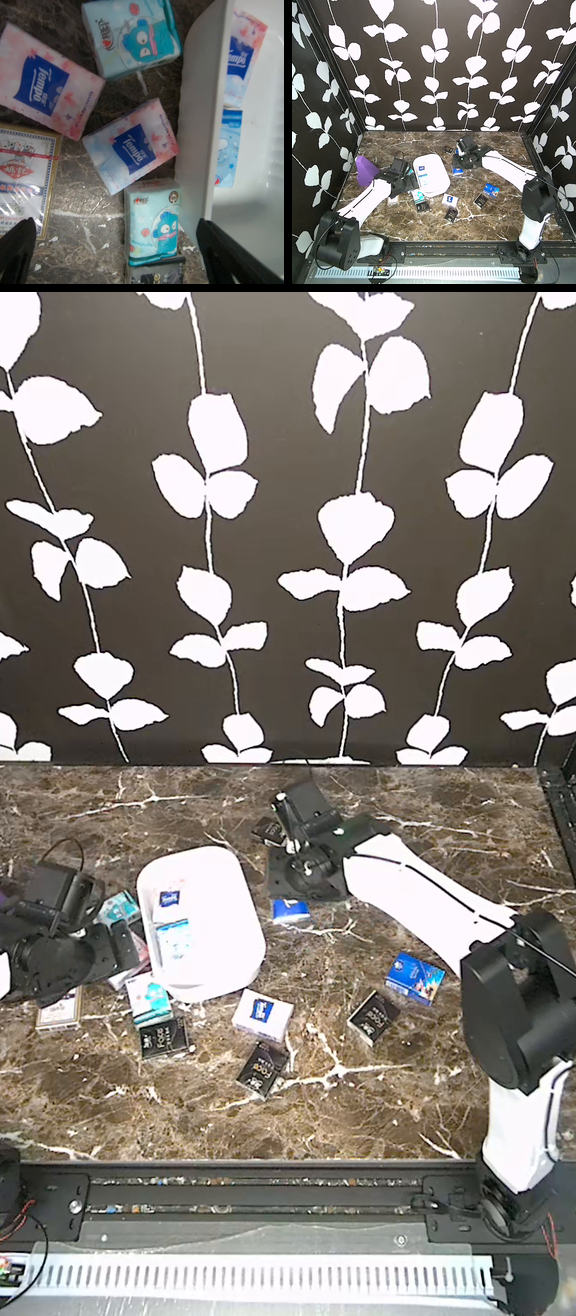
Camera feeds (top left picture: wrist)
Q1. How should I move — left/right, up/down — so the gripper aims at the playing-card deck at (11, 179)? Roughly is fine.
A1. left by 9 cm, up by 0 cm

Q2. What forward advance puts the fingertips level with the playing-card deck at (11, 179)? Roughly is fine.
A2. 4 cm

